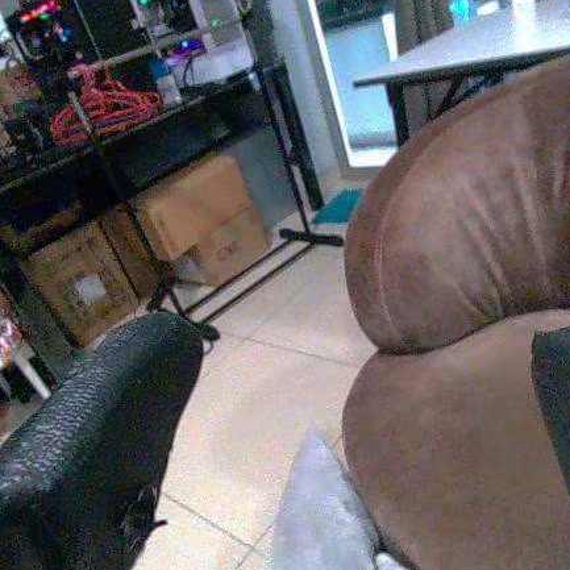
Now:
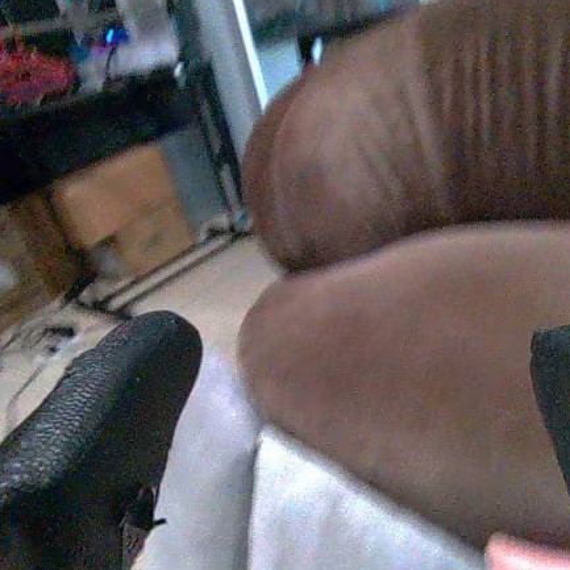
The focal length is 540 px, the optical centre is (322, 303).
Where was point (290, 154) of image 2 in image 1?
[395, 245]
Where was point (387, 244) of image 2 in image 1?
[488, 322]
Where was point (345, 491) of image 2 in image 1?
out of view
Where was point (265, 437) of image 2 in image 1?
[382, 563]
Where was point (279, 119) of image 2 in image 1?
[383, 205]
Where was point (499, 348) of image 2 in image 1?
out of view
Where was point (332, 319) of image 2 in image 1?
[445, 435]
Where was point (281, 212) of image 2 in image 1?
[385, 301]
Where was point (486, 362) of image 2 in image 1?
out of view
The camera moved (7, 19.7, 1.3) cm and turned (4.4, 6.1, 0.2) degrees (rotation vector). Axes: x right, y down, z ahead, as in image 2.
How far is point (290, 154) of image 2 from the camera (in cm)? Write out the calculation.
Match in image 1: (395, 245)
Lens distortion: small
Corrected for the turn = (395, 245) rotated by (-4.4, -6.1, -0.2) degrees = (337, 287)
Parallax in y = 287 - 154 = 133 px
Pixels from centre = 287 - 303 = -16 px
Depth = (focal length * move down - pixels from centre * move ahead) / parallax = (540 * 19.7 - (-16) * 1.3) / 133 = (10638 - (-20.8)) / 133 = 10658.8 / 133 = 80.1 cm
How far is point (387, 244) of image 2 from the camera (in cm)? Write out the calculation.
Match in image 1: (488, 322)
Lens distortion: small
Corrected for the turn = (488, 322) rotated by (-4.4, -6.1, -0.2) degrees = (428, 362)
Parallax in y = 362 - 244 = 118 px
Pixels from centre = 362 - 303 = 59 px
Depth = (focal length * move down - pixels from centre * move ahead) / parallax = (540 * 19.7 - 59 * 1.3) / 118 = (10638 - 76.7) / 118 = 10561.3 / 118 = 89.5 cm
